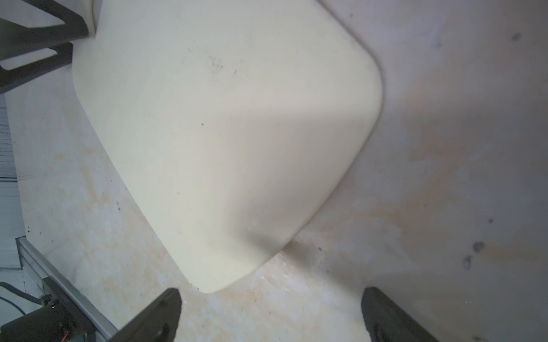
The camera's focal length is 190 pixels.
Which is closer to the camera if you compare the surface at [104, 69] and the surface at [403, 229]?
Answer: the surface at [403, 229]
Which is closer to the camera if you compare the surface at [400, 146] and the surface at [100, 121]?
Answer: the surface at [400, 146]
If I drew a straight line from the surface at [378, 163] to the surface at [104, 69], how long would it be?
Answer: 9.0 inches
